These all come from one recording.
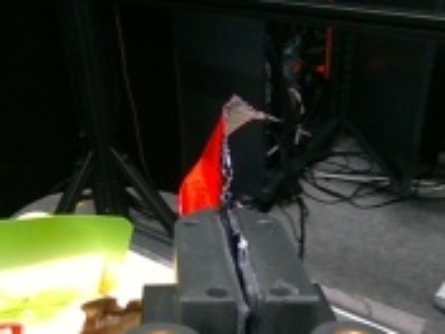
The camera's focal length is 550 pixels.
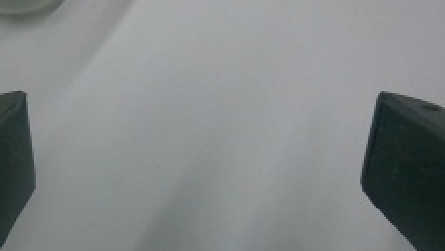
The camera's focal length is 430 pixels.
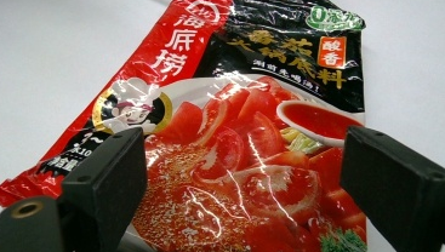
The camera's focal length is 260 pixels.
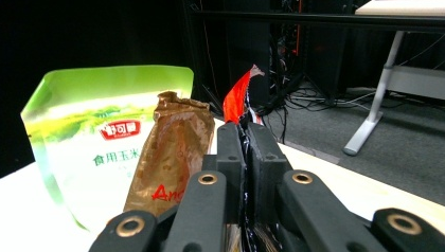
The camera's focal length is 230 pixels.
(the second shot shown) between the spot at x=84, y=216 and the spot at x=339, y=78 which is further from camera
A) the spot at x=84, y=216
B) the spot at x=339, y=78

B)

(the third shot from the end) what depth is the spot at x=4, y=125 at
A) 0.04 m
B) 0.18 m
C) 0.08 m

C)

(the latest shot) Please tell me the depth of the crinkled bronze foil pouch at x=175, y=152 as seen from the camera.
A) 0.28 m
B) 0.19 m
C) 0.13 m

B)

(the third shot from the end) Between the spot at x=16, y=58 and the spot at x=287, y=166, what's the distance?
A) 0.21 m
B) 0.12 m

B)

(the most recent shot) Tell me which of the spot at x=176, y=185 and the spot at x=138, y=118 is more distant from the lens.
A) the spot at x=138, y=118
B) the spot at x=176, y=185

A)

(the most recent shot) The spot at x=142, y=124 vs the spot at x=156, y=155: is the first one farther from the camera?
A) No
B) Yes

B)

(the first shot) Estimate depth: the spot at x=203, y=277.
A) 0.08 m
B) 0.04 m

A)

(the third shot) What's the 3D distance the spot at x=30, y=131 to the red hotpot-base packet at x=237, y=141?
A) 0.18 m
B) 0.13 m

B)

